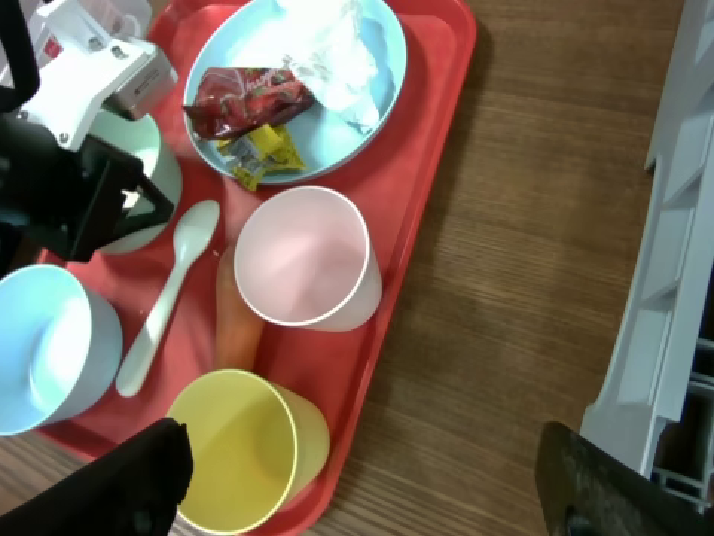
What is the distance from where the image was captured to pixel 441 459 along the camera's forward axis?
28.5cm

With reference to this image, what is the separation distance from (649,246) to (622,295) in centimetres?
4.7

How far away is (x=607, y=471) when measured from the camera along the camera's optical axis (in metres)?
0.071

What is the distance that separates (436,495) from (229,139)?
0.263 m

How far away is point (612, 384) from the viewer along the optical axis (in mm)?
239

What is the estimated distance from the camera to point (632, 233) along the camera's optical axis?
293 millimetres

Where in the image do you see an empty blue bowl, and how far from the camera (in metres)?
(29, 358), 0.384 metres

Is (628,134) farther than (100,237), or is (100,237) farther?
(628,134)

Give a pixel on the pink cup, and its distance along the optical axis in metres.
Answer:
(304, 255), 0.317 metres

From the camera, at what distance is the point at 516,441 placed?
0.910 ft

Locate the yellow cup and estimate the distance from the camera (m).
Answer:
(237,445), 0.288 m

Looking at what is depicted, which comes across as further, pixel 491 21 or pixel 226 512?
pixel 491 21

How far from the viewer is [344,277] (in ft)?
1.078

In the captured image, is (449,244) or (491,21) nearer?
(449,244)

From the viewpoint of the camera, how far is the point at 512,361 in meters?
0.291

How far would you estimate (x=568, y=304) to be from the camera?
0.291 meters

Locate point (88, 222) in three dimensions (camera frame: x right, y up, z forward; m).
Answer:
(-0.145, 0.024, 0.259)

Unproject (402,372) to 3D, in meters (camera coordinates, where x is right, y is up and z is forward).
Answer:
(0.029, -0.066, 0.306)

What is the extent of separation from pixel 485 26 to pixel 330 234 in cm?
20.8

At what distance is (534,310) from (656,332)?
0.084m
